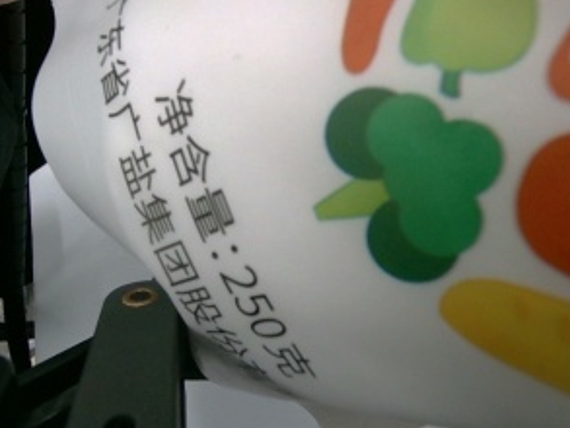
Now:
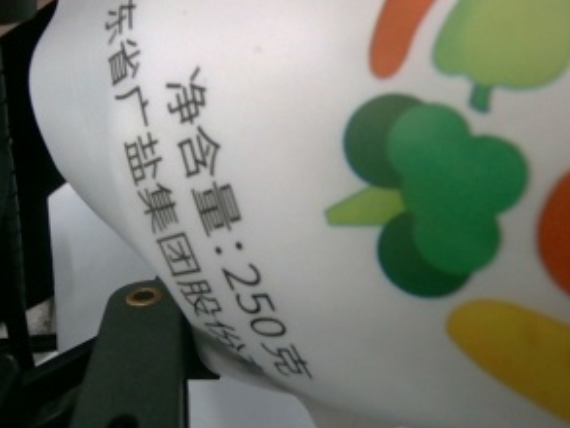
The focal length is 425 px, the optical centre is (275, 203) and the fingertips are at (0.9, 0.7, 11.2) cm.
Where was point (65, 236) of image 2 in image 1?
[54, 211]
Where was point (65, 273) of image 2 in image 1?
[51, 250]
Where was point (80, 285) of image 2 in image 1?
[69, 262]
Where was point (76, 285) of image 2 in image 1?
[66, 262]
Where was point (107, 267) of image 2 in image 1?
[97, 244]
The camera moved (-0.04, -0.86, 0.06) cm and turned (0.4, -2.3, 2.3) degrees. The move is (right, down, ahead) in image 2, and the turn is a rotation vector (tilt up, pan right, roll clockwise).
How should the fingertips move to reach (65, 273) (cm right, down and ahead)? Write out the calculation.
Same point in image 1: (51, 250)
Lens distortion: small
Corrected for the turn = (51, 250) rotated by (-0.4, 2.3, -2.3) degrees = (74, 260)
Disparity in y = 260 - 273 = -13 px
Pixels from centre = 260 - 203 = 57 px
Depth = (focal length · move down - pixels from centre · move ahead) / disparity = (425 · (-0.86) - 57 · 0.06) / (-13) = (-365.5 - 3.42) / (-13) = -368.92 / (-13) = 28.4 cm
Right of the camera ≈ -14.2 cm
Down from the camera ≈ 4.7 cm
Offset = (right, down, depth) - fingertips = (-14.2, 4.7, 28.4) - (0.9, 0.7, 11.2) = (-15.1, 4.0, 17.2) cm
If I closed now, would that point be between the fingertips? no
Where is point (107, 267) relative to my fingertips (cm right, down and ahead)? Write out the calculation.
Same point in image 1: (97, 244)
Lens distortion: small
Corrected for the turn = (97, 244) rotated by (-0.4, 2.3, -2.3) degrees = (118, 253)
Disparity in y = 253 - 267 = -14 px
Pixels from centre = 253 - 203 = 50 px
Depth = (focal length · move down - pixels from centre · move ahead) / disparity = (425 · (-0.86) - 50 · 0.06) / (-14) = (-365.5 - 3) / (-14) = -368.5 / (-14) = 26.3 cm
Right of the camera = (x - centre x) · depth / focal length = (107 - 275) · 26.3 / 425 = -10.4 cm
Down from the camera = (y - centre y) · depth / focal length = (267 - 203) · 26.3 / 425 = 4.0 cm
Offset = (right, down, depth) - fingertips = (-10.4, 4.0, 26.3) - (0.9, 0.7, 11.2) = (-11.3, 3.3, 15.1) cm
If I closed now, would that point be between the fingertips? no
